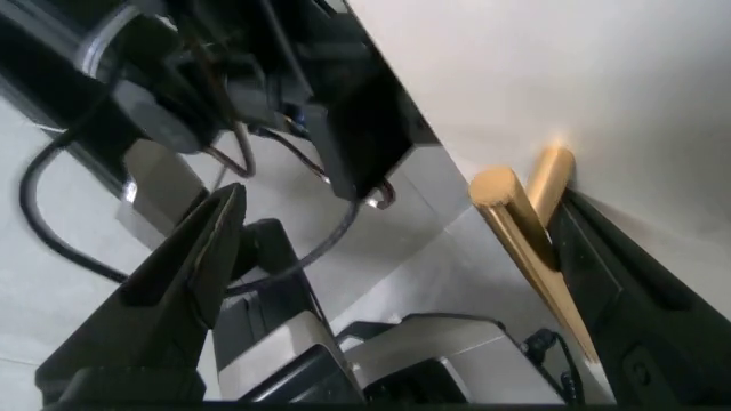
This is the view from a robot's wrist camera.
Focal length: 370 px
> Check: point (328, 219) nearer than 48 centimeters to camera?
No
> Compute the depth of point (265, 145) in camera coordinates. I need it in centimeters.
64.6
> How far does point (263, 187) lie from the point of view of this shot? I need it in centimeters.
69.1
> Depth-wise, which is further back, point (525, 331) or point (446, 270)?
point (446, 270)
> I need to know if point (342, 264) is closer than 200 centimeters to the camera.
Yes
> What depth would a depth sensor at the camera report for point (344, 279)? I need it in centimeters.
91.1
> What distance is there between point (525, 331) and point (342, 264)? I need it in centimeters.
41.1
